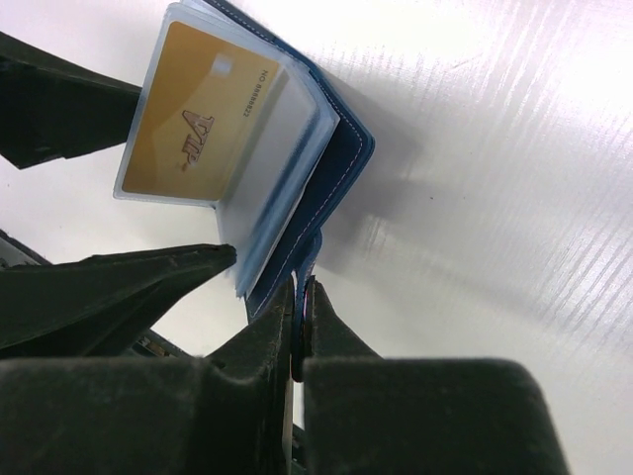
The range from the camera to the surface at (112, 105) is 17 cm.
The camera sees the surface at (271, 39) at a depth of 19 cm.
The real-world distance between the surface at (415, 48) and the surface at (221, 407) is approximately 16 cm.
